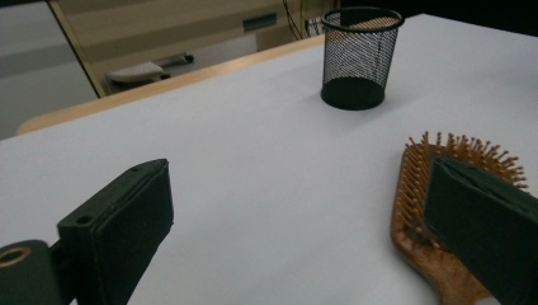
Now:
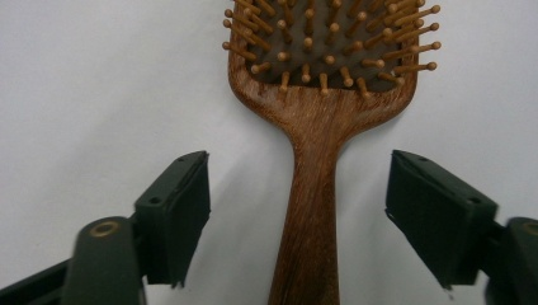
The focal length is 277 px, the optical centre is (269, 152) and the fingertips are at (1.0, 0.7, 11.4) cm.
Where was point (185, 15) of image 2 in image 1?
[358, 195]
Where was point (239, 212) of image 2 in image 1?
out of view
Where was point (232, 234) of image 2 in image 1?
out of view
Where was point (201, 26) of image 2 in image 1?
[366, 203]
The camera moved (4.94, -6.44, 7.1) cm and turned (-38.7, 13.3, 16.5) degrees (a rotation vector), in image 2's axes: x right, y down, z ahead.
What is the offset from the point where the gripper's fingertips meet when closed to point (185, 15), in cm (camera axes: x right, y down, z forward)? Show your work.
Match in image 1: (358, 195)
Lens distortion: small
Without the rotation = (358, 195) rotated by (38.7, -13.3, -16.5) degrees = (277, -25)
Parallax in x = 277 - 185 = 92 px
Pixels from centre = 277 - 269 = 8 px
Depth = (focal length * move right - pixels from centre * move ahead) / parallax = (277 * 4.94 - 8 * 7.1) / 92 = (1368.38 - 56.8) / 92 = 1311.58 / 92 = 14.3 cm
Right of the camera = (x - centre x) * depth / focal length = (185 - 269) * 14.3 / 277 = -4.3 cm
Down from the camera = (y - centre y) * depth / focal length = (15 - 152) * 14.3 / 277 = -7.1 cm
Offset = (right, down, depth) - fingertips = (-4.3, -7.1, 14.3) - (1.0, 0.7, 11.4) = (-5.3, -7.8, 2.9) cm
Would closing now pinch that exact spot? no
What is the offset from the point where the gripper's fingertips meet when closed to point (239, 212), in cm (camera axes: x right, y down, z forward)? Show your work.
Match in image 1: out of view, so can't triangulate
Depth: about 12.3 cm
Right of the camera = (x - centre x) * depth / focal length = (239 - 269) * 12.3 / 277 = -1.3 cm
Down from the camera = (y - centre y) * depth / focal length = (212 - 152) * 12.3 / 277 = 2.7 cm
Offset = (right, down, depth) - fingertips = (-1.3, 2.7, 12.3) - (1.0, 0.7, 11.4) = (-2.3, 2.0, 0.9) cm
Would closing now pinch that exact spot? no
